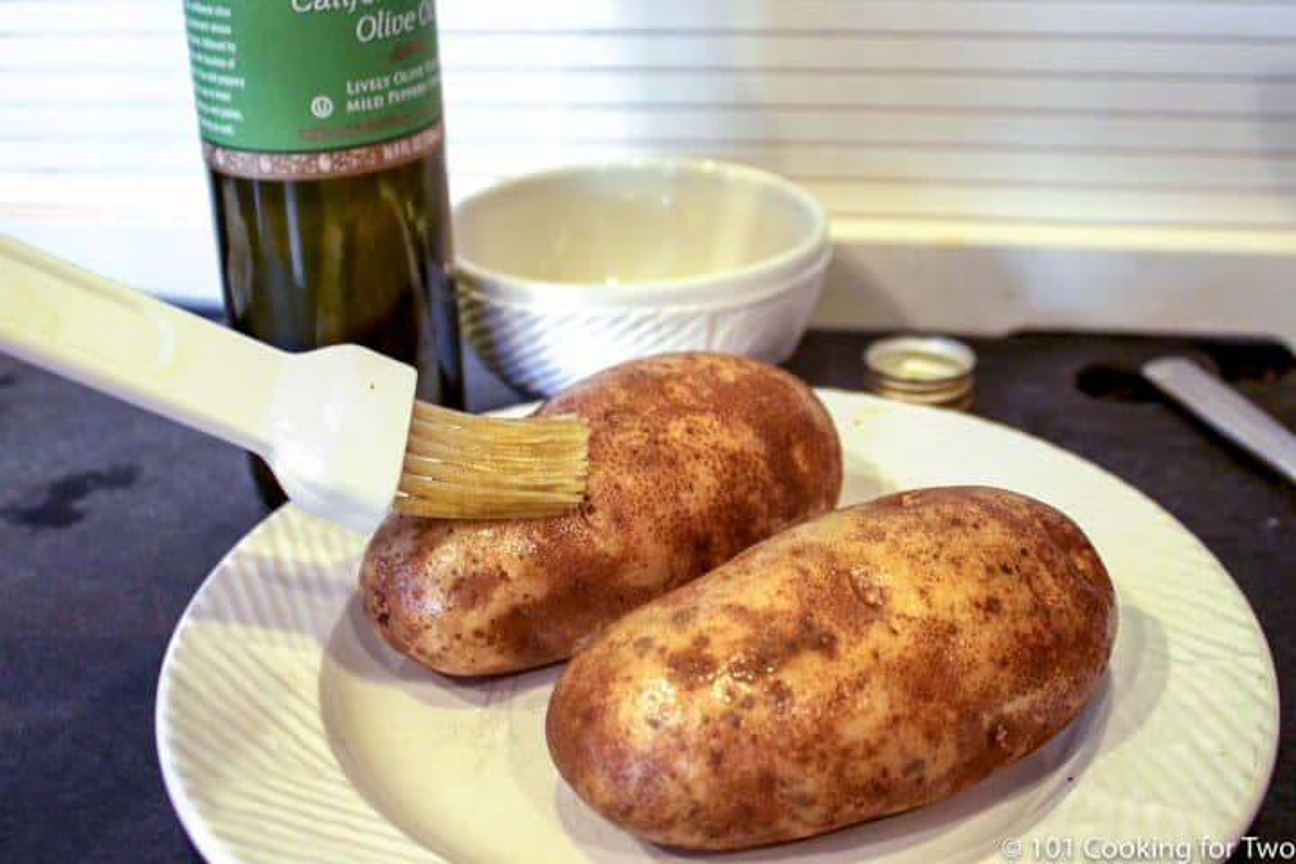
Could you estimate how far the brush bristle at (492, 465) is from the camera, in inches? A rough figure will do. 19
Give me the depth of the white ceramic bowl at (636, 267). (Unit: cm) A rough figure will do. 66
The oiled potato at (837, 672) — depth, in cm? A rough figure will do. 43
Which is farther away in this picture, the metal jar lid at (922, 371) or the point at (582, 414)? metal jar lid at (922, 371)
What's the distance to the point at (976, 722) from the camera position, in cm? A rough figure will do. 43
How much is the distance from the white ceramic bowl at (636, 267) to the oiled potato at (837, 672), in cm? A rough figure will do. 26
